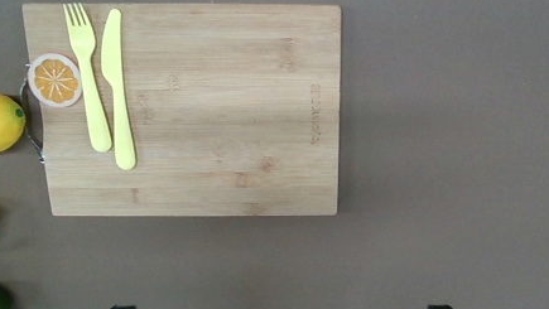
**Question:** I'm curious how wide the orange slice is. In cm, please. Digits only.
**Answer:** 5.5

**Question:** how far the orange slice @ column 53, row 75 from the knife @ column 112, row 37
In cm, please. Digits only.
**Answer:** 7.7

